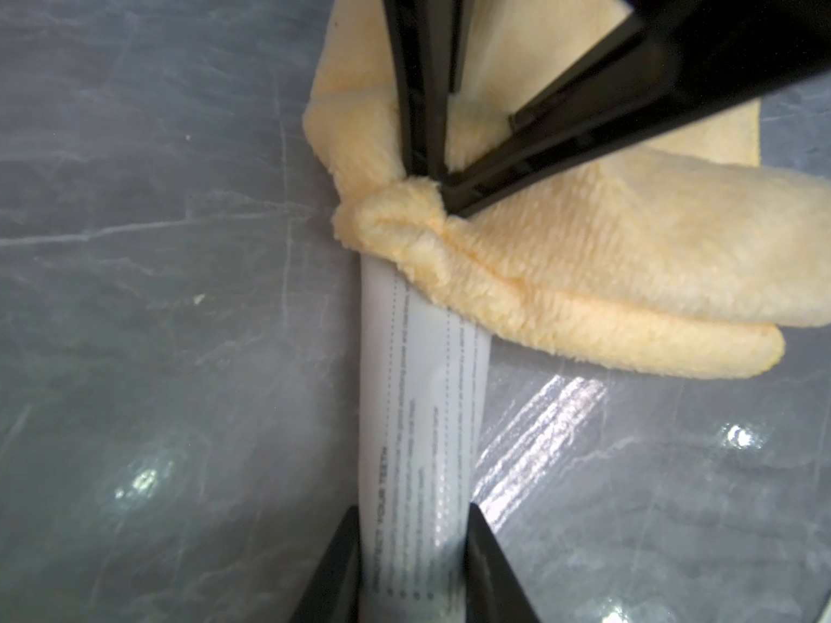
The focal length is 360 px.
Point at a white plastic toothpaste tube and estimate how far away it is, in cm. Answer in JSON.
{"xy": [423, 350], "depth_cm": 8.8}
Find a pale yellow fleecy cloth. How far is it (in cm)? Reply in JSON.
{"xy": [647, 262], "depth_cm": 8.5}
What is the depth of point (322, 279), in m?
0.109
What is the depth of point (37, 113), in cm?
10.2
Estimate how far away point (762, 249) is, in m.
0.089
